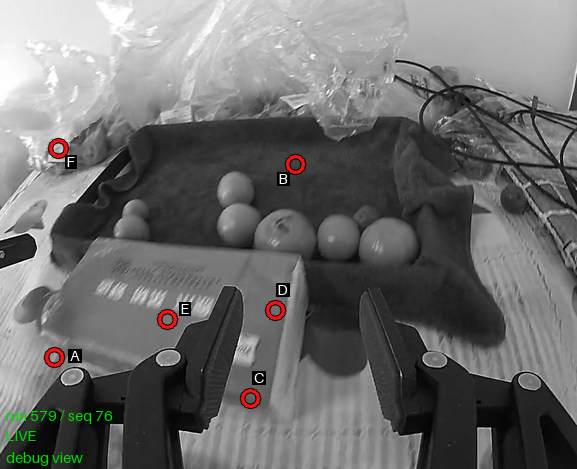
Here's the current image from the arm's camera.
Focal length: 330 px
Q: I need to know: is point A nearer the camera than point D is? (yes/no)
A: No
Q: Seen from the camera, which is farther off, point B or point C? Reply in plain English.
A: Comparing point B with point C, the object at greater depth is point B.
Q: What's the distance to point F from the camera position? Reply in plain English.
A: Point F appears at a camera distance of 0.367m.
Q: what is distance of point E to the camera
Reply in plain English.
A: Point E appears at a camera distance of 0.157m.
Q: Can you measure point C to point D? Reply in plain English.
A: Point D lies at a distance from point C of about 0.045m.
